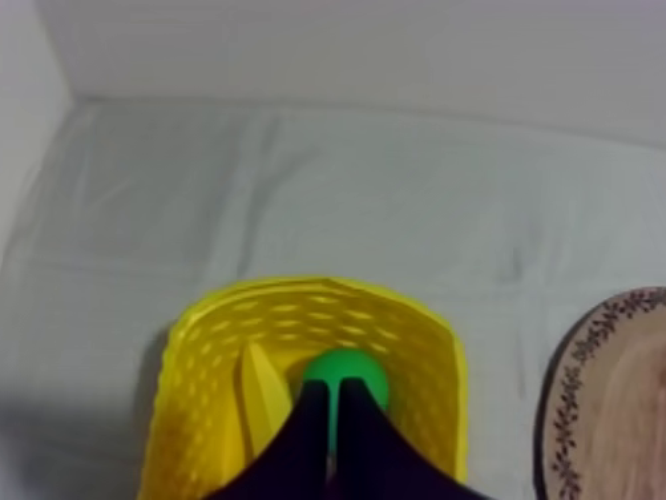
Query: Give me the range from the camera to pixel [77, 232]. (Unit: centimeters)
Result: roughly 47.4 centimeters
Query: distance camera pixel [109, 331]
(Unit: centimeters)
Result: roughly 42.7 centimeters
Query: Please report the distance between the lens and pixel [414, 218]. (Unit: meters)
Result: roughly 0.499 meters
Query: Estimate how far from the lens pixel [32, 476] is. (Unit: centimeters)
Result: roughly 35.4 centimeters
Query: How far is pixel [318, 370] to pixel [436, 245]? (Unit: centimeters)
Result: roughly 18.1 centimeters
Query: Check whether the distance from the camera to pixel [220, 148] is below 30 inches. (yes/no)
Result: yes
